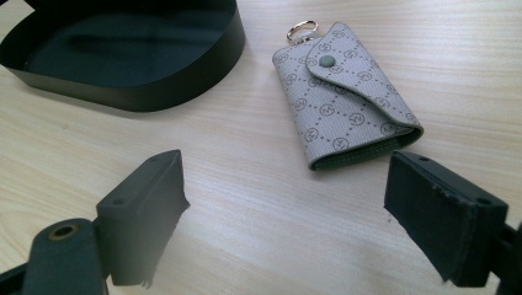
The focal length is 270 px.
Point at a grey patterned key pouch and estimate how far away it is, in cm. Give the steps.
Position in the image: (356, 119)
Opposite edges: (295, 117), (386, 78)
Apparent size = sqrt((386 - 295)^2 + (117 - 78)^2) = 99 px
Physical size: about 5.9 cm
Depth = focal length * physical size / apparent size = 270 * 5.9 / 99 = 16.1 cm
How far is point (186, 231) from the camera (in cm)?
15.9
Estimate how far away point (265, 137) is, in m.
0.186
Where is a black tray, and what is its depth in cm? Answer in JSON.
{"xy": [131, 55], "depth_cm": 27.9}
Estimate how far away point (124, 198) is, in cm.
6.7
